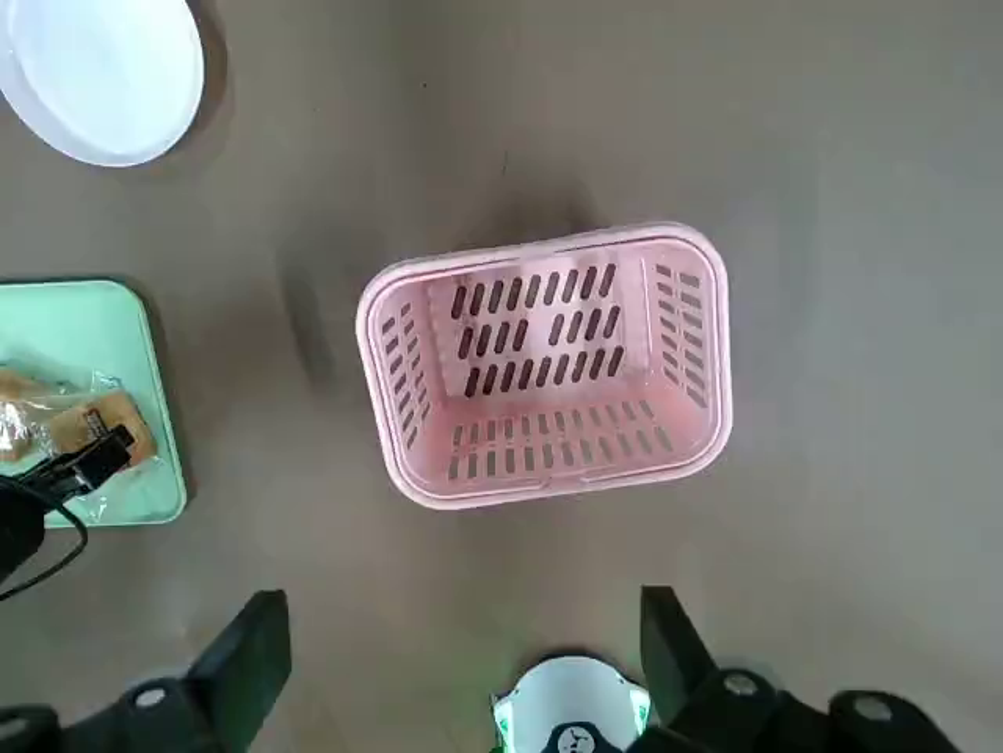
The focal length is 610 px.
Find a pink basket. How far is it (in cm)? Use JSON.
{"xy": [552, 367], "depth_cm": 61.4}
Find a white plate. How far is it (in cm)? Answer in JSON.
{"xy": [102, 77], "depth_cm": 53.7}
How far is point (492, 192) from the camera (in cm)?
56.5
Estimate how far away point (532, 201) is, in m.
0.57
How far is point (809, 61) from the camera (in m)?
0.53
